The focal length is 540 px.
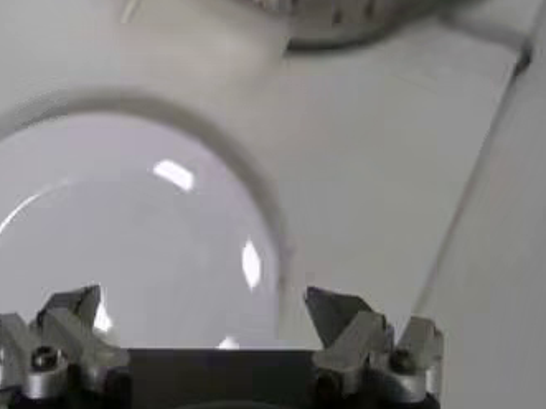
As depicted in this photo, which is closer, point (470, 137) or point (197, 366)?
point (197, 366)

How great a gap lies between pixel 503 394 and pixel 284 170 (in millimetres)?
320

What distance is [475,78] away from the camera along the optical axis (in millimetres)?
569

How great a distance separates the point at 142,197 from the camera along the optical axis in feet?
1.481

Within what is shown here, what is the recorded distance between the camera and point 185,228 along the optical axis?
1.535ft

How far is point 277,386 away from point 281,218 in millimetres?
360

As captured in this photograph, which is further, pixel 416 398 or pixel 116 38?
pixel 116 38

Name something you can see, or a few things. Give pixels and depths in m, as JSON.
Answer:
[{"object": "plate", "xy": [99, 244], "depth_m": 0.448}]

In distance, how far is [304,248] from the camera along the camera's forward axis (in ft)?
1.716

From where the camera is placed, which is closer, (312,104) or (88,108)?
(88,108)

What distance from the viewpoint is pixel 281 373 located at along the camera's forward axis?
16.0 cm

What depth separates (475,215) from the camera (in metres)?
0.574

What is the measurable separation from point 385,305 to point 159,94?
29.9 centimetres

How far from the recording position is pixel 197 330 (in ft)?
1.609

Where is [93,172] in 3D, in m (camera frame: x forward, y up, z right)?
(0.432, 0.026, -0.150)

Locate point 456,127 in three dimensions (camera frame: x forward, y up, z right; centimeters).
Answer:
(56.7, 7.7, 17.7)

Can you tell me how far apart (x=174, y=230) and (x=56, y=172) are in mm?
112

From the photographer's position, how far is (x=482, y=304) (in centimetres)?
57.8
